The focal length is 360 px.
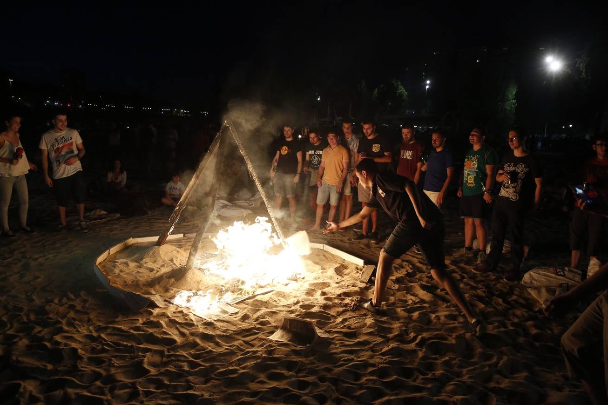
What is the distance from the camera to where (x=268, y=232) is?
20.0 ft

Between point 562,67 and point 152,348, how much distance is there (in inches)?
1498

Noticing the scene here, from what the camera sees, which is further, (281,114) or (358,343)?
(281,114)

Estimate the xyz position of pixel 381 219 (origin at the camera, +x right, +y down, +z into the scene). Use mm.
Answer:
(1951, 410, 8968)

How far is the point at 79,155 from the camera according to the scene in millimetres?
6914

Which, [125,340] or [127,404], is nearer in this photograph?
[127,404]

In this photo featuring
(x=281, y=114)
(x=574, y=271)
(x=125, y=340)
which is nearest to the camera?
(x=125, y=340)

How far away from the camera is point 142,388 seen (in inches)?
113

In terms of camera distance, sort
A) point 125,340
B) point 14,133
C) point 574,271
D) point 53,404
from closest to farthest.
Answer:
point 53,404 → point 125,340 → point 574,271 → point 14,133

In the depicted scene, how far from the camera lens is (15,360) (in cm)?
315

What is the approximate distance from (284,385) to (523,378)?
79.5 inches

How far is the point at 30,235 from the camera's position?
6.65 meters

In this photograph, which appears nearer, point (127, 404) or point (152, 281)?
point (127, 404)

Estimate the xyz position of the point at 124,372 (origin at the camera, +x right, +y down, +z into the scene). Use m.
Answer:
(-1.52, 1.44, 3.07)

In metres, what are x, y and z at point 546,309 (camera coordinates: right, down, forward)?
(1.52, 0.67, 2.25)

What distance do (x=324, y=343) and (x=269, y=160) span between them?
768 centimetres

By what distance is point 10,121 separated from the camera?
627 cm

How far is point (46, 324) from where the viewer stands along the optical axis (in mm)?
3750

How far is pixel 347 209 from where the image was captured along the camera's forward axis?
7.51 meters

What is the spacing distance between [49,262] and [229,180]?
578cm

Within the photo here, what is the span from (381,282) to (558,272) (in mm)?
2443

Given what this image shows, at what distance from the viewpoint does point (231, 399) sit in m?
2.78

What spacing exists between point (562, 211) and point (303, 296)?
829cm
